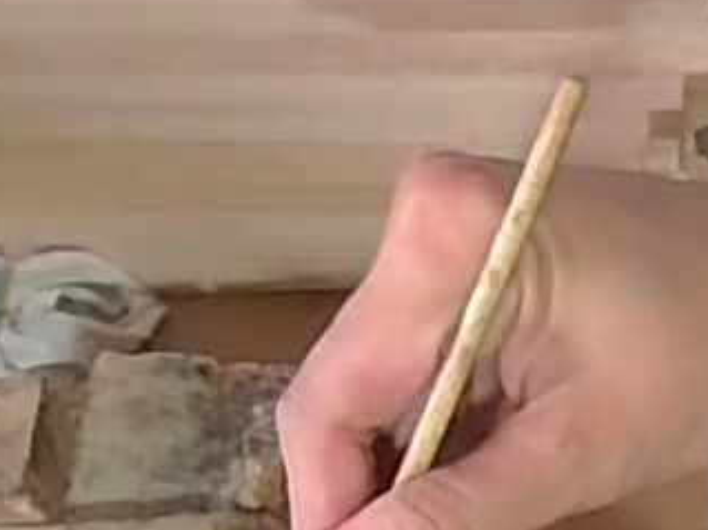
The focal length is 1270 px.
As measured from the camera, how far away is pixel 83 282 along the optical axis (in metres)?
0.879

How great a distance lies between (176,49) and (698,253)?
556 millimetres

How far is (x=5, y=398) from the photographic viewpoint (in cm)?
64.2

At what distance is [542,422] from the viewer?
23.1 cm

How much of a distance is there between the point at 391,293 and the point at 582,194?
40 mm

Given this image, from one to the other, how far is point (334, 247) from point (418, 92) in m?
0.148

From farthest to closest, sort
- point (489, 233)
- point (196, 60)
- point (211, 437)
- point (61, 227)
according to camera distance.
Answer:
point (61, 227)
point (196, 60)
point (211, 437)
point (489, 233)

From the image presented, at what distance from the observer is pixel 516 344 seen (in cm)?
23.1

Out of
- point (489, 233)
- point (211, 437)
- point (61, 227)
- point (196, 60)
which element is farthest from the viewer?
point (61, 227)

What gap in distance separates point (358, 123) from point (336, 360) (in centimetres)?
55.1

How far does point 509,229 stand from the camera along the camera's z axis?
220 mm

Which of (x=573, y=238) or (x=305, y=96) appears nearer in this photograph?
(x=573, y=238)

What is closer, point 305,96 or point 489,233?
point 489,233

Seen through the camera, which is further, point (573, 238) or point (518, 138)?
point (518, 138)

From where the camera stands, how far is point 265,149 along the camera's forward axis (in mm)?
801

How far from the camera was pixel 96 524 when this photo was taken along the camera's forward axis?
610 mm

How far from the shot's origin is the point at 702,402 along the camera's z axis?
228 millimetres

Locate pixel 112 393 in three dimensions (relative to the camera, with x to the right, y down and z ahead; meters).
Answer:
(-0.118, 0.066, 0.680)

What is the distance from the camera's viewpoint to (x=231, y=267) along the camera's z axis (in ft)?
2.895

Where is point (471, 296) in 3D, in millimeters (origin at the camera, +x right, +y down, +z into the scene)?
(21, 5, 225)

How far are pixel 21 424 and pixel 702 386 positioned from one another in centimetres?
45.9

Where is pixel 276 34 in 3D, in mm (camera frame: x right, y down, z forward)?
(-39, -126, 732)

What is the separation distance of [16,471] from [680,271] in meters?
0.449
